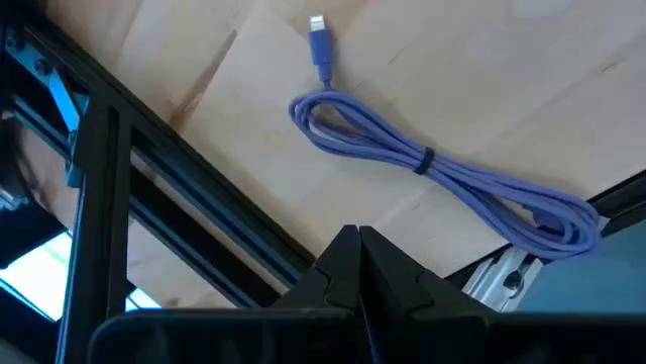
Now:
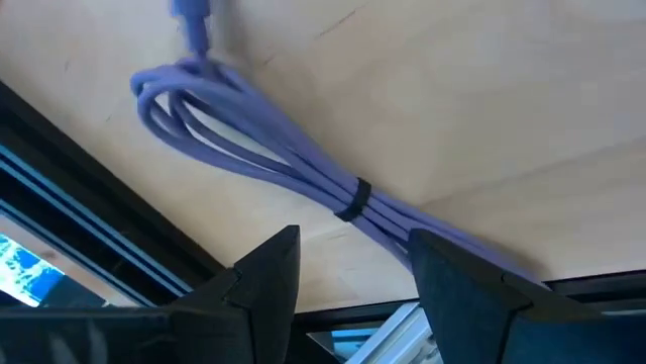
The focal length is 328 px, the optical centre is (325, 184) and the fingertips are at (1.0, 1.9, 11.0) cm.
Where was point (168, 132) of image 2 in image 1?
[315, 134]
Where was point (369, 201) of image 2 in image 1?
[436, 158]
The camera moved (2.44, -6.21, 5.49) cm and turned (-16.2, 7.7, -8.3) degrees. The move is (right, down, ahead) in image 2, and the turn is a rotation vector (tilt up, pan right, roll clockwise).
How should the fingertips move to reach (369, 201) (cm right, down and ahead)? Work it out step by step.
In image 1: (436, 158)
Lens distortion: small
Corrected for the turn = (436, 158) rotated by (16.2, -7.7, 8.3) degrees = (403, 77)
Disparity in y = 77 − 201 = -124 px
Pixels from centre = 77 − 184 = -107 px
Depth = (focal length × move down − pixels from centre × move ahead) / disparity = (328 × (-6.21) − (-107) × 5.49) / (-124) = (-2036.88 − (-587.43)) / (-124) = -1449.45 / (-124) = 11.7 cm
Right of the camera = (x − centre x) × depth / focal length = (369 − 325) × 11.7 / 328 = 1.6 cm
Down from the camera = (y − centre y) × depth / focal length = (201 − 184) × 11.7 / 328 = 0.6 cm
Offset = (right, down, depth) − fingertips = (1.6, 0.6, 11.7) − (1.0, 1.9, 11.0) = (0.6, -1.3, 0.7) cm
Would closing now pinch that exact spot? maybe
